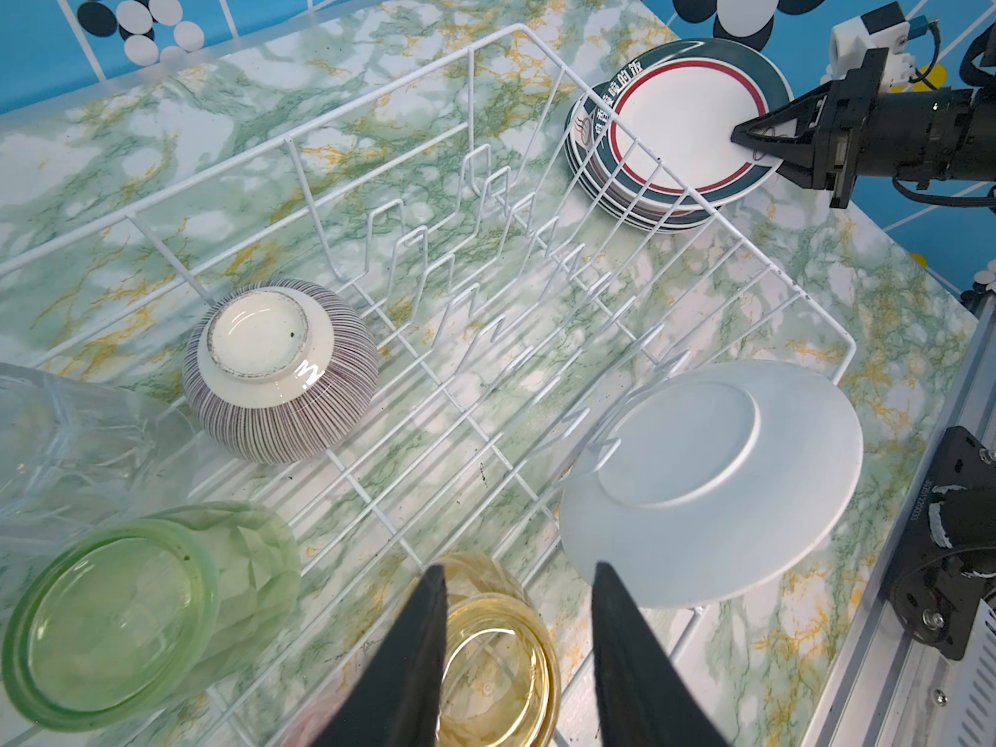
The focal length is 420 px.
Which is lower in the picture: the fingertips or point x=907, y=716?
point x=907, y=716
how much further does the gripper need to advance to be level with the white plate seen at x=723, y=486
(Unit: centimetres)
roughly 9.2 centimetres
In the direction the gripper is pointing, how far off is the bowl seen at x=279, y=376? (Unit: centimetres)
roughly 13.7 centimetres
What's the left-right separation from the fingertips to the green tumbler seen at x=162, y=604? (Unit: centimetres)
left: 13.2 centimetres
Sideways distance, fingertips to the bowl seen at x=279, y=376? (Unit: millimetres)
left: 127 millimetres
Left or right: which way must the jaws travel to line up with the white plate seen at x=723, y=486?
right
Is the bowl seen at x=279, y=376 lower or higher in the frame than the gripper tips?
higher
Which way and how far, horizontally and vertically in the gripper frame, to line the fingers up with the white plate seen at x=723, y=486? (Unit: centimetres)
right: 10.2 centimetres, then down: 6.4 centimetres
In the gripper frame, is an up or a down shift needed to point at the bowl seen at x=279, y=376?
down
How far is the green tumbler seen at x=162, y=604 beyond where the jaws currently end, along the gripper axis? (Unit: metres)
roughly 0.041 metres
